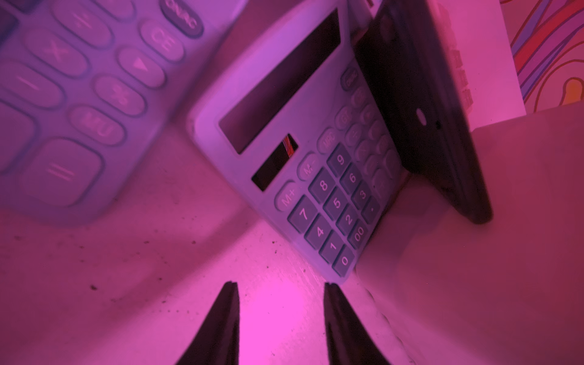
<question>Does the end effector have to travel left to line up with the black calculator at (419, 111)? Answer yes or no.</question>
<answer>No.</answer>
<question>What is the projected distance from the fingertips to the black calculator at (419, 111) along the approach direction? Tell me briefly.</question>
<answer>48 millimeters ahead.</answer>
